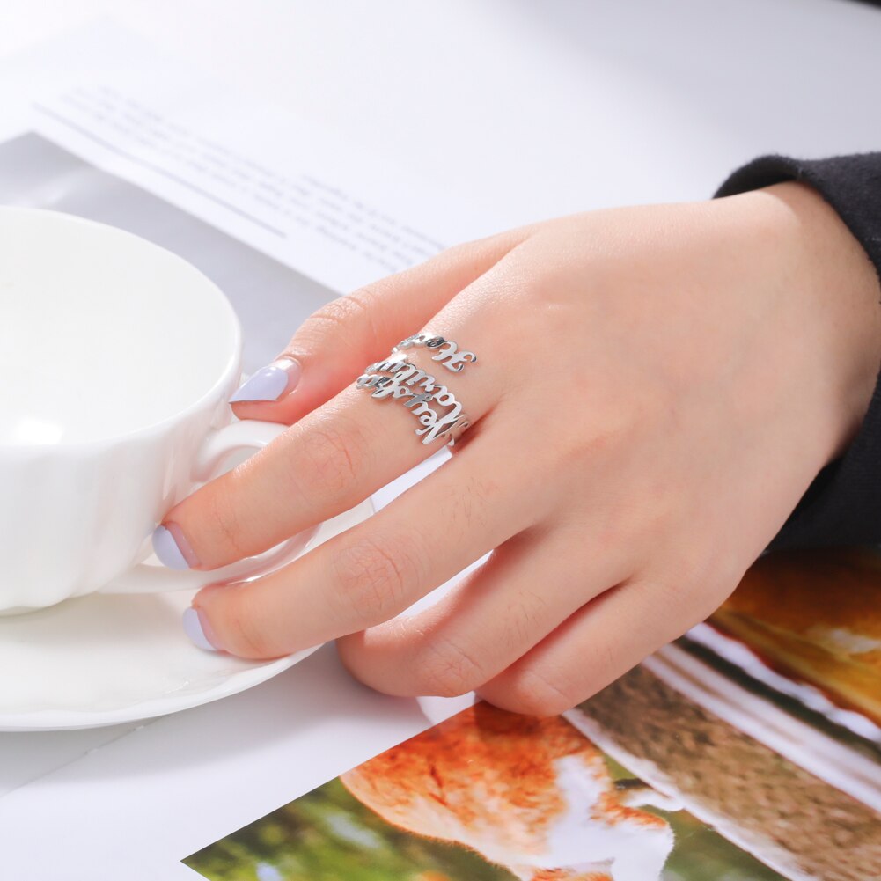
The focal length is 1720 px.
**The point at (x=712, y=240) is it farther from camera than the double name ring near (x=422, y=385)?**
Yes.

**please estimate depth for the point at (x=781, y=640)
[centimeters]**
About 34.0 cm.

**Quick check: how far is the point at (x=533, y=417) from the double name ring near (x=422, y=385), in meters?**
About 0.021 m.

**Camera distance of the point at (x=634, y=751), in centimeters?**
About 31.2 cm.

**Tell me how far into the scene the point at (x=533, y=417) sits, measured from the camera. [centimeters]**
About 31.1 cm.

